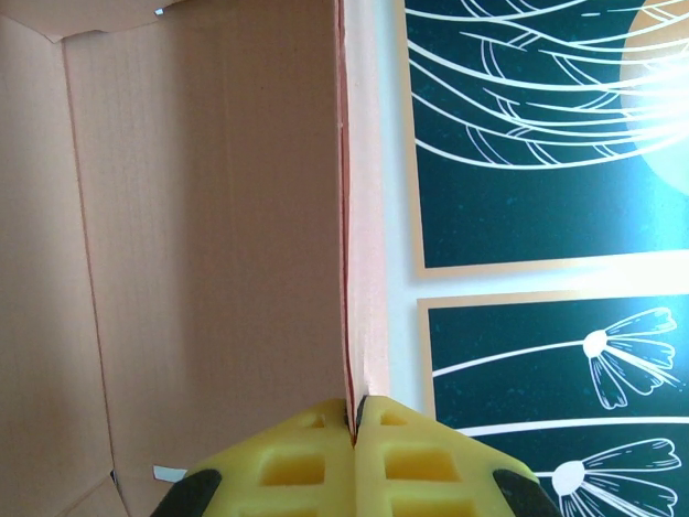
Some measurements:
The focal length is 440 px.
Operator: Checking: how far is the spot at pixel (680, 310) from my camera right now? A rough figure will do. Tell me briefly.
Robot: Roughly 42 centimetres from the viewpoint.
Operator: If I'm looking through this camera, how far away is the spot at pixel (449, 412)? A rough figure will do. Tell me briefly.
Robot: Depth: 47 centimetres.
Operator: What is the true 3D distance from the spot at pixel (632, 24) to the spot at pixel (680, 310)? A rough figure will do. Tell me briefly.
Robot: I get 28 centimetres.
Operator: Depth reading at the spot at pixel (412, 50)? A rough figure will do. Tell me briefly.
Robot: About 44 centimetres from the camera.
